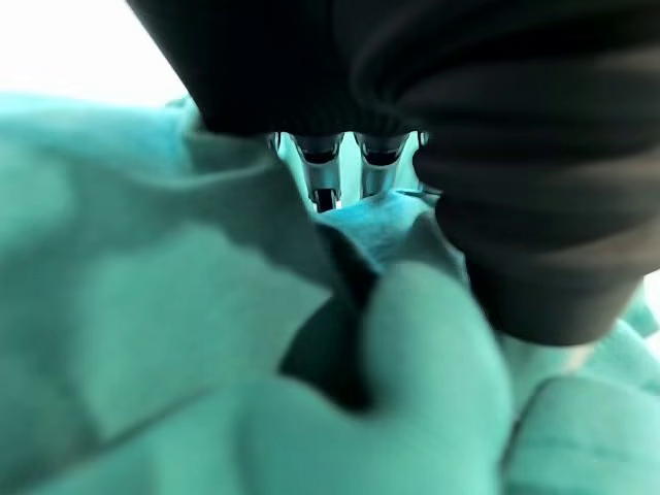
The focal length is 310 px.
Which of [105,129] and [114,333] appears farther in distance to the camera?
[105,129]

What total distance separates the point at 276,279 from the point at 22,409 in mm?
55

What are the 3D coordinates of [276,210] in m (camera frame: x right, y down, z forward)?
(-0.017, -0.013, 0.087)

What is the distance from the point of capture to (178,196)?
0.08 m

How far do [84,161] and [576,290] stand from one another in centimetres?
11.7

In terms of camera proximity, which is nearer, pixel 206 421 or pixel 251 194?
pixel 206 421

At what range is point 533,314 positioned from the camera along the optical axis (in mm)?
69

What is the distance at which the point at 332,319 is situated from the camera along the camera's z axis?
0.08 meters

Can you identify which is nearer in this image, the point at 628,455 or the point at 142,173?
the point at 628,455

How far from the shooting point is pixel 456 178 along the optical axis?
0.06 m

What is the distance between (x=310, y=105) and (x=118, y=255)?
0.211 feet

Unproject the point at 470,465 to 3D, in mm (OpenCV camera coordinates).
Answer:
(20, 32, 48)

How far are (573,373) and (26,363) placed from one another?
0.393 ft

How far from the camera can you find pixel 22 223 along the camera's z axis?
7.0 centimetres

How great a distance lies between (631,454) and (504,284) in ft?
0.12

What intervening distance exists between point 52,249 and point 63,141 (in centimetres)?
3.0

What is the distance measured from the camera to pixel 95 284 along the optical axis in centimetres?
7.1

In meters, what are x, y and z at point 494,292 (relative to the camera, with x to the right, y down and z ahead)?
(0.036, 0.008, 0.071)

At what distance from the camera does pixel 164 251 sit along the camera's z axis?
8.0cm

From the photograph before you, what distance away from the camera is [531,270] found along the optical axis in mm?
61

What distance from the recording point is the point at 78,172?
79mm
